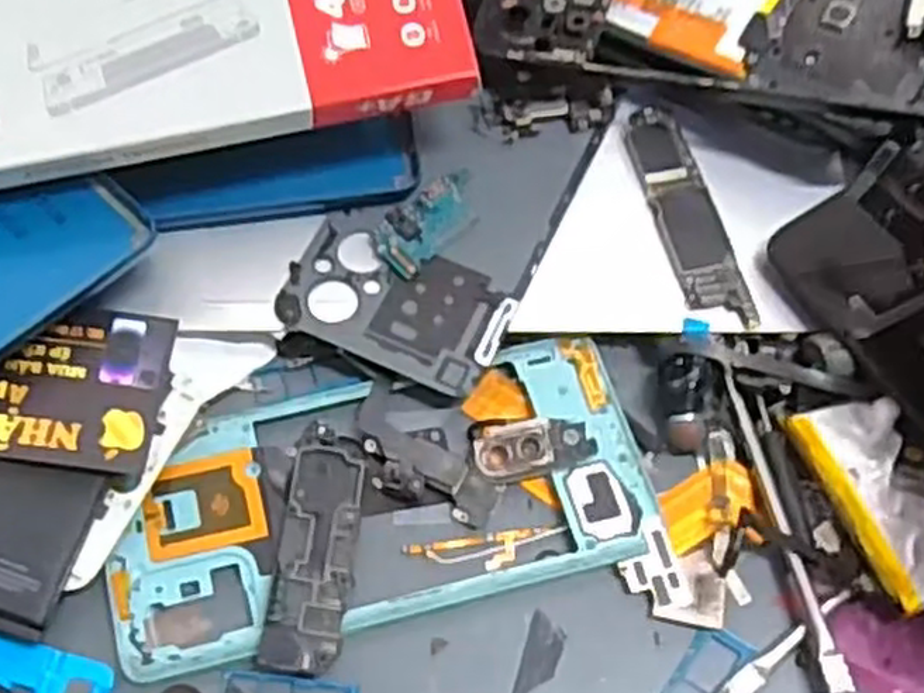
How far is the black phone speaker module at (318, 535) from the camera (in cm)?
28.9
